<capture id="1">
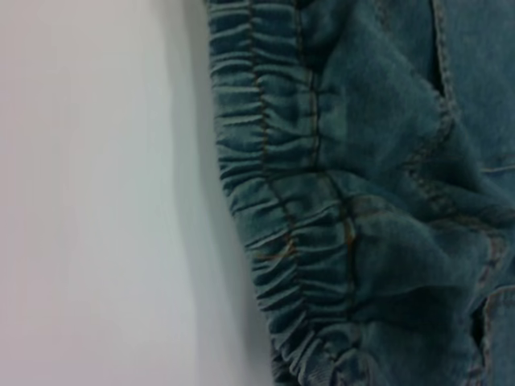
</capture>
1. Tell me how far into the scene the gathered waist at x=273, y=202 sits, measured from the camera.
193 mm
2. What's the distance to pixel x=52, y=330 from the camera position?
160 mm
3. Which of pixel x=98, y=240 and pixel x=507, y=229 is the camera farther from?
pixel x=507, y=229
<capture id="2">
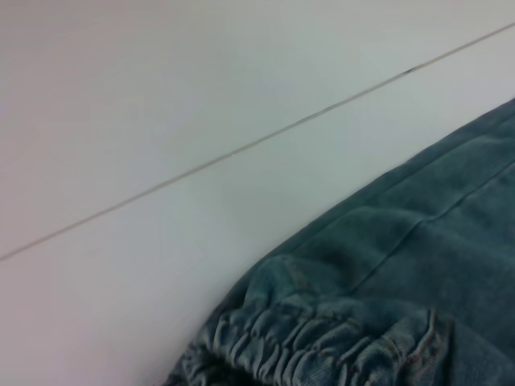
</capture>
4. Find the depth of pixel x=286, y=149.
413 mm
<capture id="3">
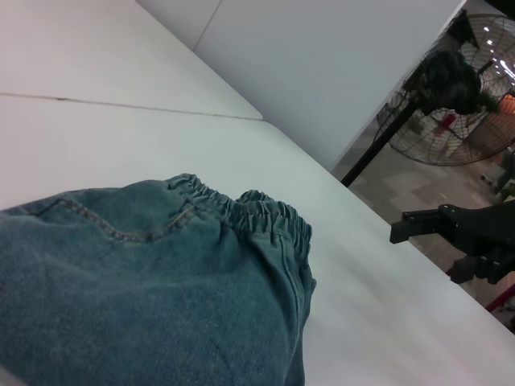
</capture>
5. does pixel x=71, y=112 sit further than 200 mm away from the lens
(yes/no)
yes
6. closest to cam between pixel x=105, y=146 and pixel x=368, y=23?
pixel x=105, y=146
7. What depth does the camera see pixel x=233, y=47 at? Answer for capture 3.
981 mm
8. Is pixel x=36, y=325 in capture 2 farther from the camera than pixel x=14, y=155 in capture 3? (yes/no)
no
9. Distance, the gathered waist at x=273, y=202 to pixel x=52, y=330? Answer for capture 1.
90 mm
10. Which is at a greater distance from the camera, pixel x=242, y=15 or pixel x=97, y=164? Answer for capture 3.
pixel x=242, y=15
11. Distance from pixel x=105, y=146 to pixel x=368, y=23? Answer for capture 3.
580 mm
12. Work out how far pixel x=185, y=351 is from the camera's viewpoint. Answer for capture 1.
180 mm
